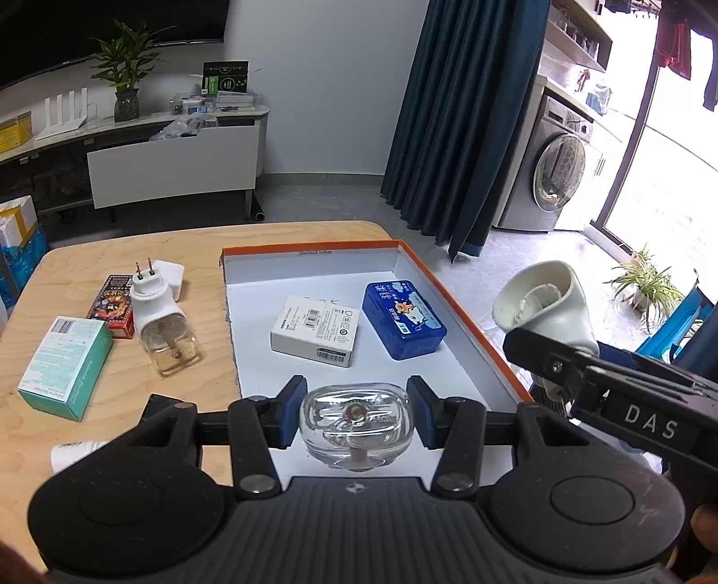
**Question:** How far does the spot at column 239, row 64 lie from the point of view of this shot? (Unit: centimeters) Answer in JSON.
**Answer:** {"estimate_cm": 105.5}

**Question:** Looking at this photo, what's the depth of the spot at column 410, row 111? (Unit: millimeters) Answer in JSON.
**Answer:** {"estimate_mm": 1382}

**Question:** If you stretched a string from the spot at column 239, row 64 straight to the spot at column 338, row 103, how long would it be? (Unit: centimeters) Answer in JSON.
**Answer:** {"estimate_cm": 54.1}

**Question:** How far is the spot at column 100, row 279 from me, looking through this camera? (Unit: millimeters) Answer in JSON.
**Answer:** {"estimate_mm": 342}

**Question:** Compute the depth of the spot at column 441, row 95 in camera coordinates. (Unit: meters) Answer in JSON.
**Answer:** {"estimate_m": 1.175}

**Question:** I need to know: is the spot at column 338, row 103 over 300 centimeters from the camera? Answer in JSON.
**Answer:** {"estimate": false}

